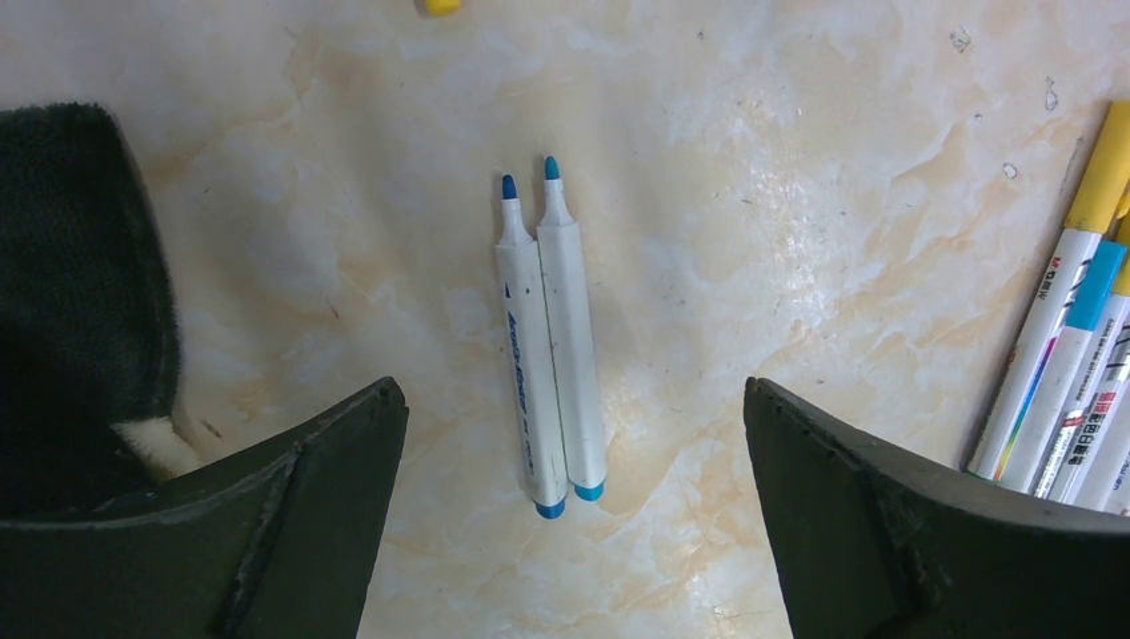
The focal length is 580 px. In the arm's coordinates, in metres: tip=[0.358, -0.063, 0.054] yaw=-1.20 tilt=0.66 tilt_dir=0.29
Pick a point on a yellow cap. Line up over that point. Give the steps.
Yellow cap: at (1100, 203)
Going straight down, the gripper lands at: (567, 359)
Gap right in the picture ≈ 0.175 m
Gap up in the picture ≈ 0.049 m
Picture right, in the arm's axes = (cos(yaw), sin(yaw)) = (cos(-1.20), sin(-1.20)) = (0.362, -0.932)
Picture up, in the arm's axes = (-sin(yaw), cos(yaw)) = (0.932, 0.362)
Move = gap right × picture right + gap up × picture up = 0.175 × (0.362, -0.932) + 0.049 × (0.932, 0.362) = (0.109, -0.145) m
New position = tip + move = (0.358, -0.063) + (0.109, -0.145) = (0.467, -0.208) m
Length of the move = √(0.109² + (-0.145)²) = 0.181 m
Lined up to begin with (within 0.02 m)? 0.181 ≥ 0.02, so no
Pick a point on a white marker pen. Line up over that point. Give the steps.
White marker pen: at (559, 232)
Going straight down, the gripper lands at: (567, 359)
Gap right in the picture ≈ -0.003 m
Gap up in the picture ≈ 0.040 m
Picture right, in the arm's axes = (cos(yaw), sin(yaw)) = (cos(-1.20), sin(-1.20)) = (0.362, -0.932)
Picture up, in the arm's axes = (-sin(yaw), cos(yaw)) = (0.932, 0.362)
Move = gap right × picture right + gap up × picture up = -0.003 × (0.362, -0.932) + 0.040 × (0.932, 0.362) = (0.036, 0.017) m
New position = tip + move = (0.358, -0.063) + (0.036, 0.017) = (0.394, -0.046) m
Length of the move = √(0.036² + 0.017²) = 0.040 m
Lined up to begin with (within 0.02 m)? 0.040 ≥ 0.02, so no
